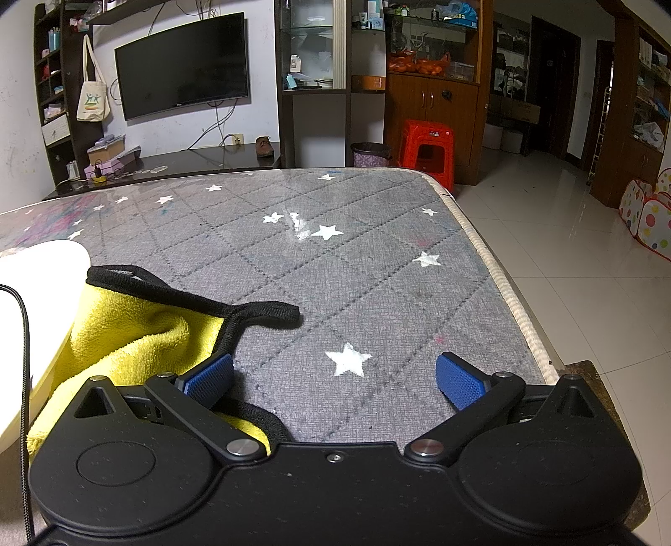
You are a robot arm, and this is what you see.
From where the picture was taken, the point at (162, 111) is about 1.81 meters away.
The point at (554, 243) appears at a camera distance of 1.64 meters.
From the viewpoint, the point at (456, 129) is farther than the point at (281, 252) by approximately 1.70 meters.
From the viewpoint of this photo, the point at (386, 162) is 1.73 meters away.
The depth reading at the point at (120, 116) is 1.78 meters.
